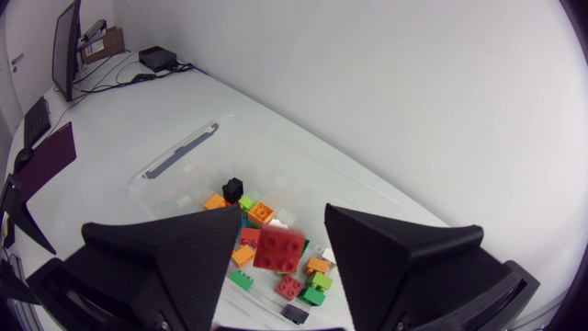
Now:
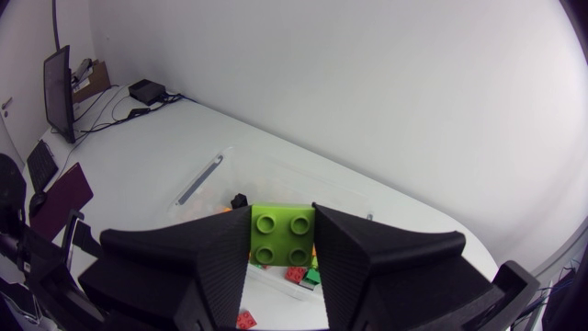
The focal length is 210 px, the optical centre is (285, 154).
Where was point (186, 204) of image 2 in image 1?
[160, 180]
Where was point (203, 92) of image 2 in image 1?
[215, 63]
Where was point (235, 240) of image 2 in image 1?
on the gripper
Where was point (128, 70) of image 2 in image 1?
[143, 36]
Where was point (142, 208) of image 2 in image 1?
[122, 178]
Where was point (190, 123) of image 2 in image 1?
[195, 94]
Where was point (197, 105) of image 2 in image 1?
[206, 76]
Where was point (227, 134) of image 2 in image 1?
[233, 110]
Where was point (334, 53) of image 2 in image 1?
[371, 32]
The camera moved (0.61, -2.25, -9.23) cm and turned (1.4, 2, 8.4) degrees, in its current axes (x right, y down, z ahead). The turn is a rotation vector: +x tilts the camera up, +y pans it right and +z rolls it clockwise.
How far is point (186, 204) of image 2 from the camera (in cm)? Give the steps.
Match in image 1: (160, 180)
Lens distortion: too large to triangulate
Depth by eye ≈ 30.5 cm
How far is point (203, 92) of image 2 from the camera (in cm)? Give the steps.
Match in image 1: (215, 63)
Lens distortion: too large to triangulate
Depth by eye ≈ 78.7 cm
